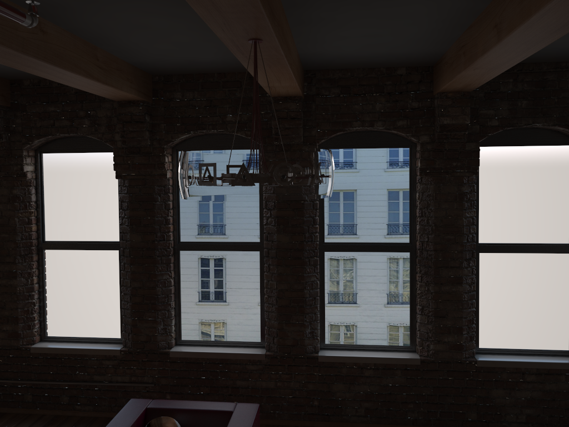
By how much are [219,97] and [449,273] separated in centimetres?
272

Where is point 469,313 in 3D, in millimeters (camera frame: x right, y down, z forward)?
(1722, 1142, 4587)

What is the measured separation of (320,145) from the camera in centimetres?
479

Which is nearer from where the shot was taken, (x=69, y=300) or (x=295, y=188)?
(x=295, y=188)

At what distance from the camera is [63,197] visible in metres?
5.14

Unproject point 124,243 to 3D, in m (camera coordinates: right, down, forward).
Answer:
(-1.60, 0.53, 4.93)

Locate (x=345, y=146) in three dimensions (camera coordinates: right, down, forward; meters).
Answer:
(0.59, -0.43, 4.77)

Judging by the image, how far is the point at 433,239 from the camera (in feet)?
15.0

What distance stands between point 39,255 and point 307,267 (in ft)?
9.24

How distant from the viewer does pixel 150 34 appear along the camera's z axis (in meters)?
3.35

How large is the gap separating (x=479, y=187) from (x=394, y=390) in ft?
6.82

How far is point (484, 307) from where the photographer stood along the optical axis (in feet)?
15.4

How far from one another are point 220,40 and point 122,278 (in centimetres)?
269

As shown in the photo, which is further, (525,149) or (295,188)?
(525,149)

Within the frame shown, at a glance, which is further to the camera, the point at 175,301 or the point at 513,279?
the point at 175,301

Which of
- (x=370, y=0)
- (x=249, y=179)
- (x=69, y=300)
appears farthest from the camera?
(x=69, y=300)

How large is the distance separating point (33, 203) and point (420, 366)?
4181 millimetres

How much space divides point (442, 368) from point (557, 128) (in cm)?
244

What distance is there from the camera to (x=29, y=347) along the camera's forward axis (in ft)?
16.5

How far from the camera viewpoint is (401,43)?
365cm

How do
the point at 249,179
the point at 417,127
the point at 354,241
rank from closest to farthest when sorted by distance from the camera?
the point at 249,179 < the point at 417,127 < the point at 354,241

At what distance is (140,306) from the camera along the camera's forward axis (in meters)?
4.89

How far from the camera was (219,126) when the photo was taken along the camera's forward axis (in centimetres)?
469
